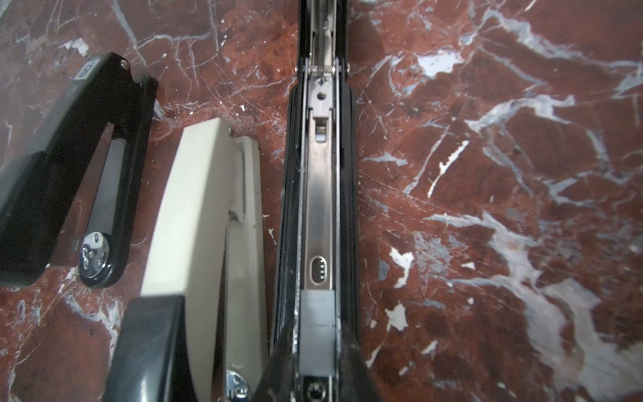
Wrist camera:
If the next step is grabbing the beige stapler seen at x=202, y=208, which way, right or left in the camera image, should the gripper head?
left
Someone sees this photo reflected in a mirror. Which half, left or right, should they look at to find the beige stapler seen at x=202, y=208?
right
Suppose two copies of the closed black stapler seen at x=69, y=166 slid sideways at the same speed in opposite directions. Which way, left or right, is the one that exits the photo last going?
right
